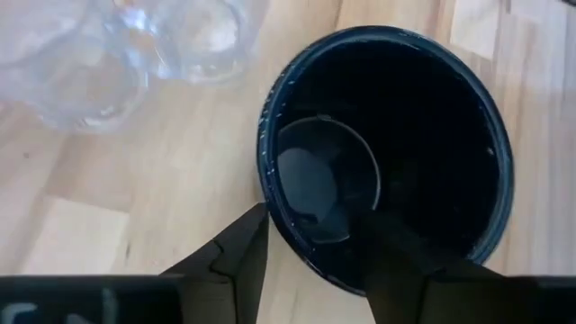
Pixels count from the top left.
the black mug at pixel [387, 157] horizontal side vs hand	right
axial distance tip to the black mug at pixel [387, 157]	5.9 cm
